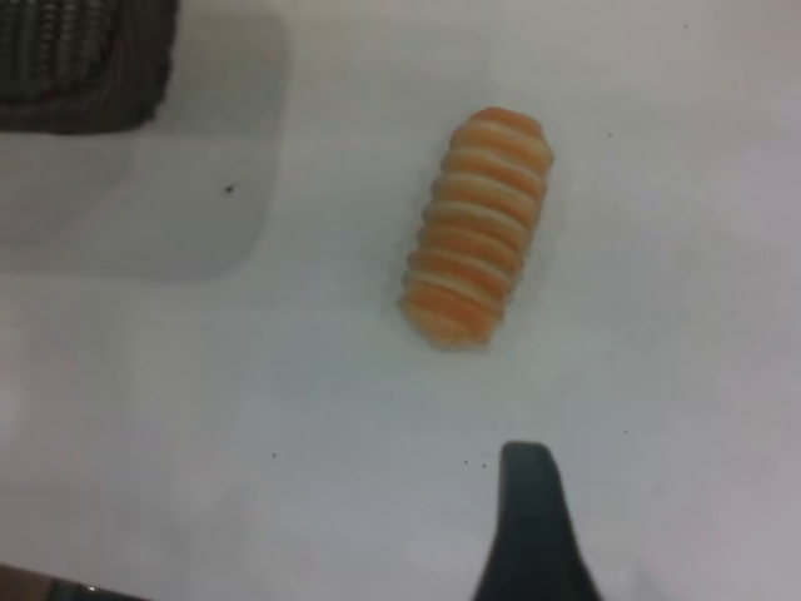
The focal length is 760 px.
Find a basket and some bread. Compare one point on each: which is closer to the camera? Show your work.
Basket: at (74, 61), depth ≈ 46.9 cm
Bread: at (478, 226), depth ≈ 41.8 cm
Comparison: 41.8 < 46.9
Answer: bread
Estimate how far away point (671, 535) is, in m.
0.393
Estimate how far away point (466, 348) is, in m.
0.437
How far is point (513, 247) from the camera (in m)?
0.421
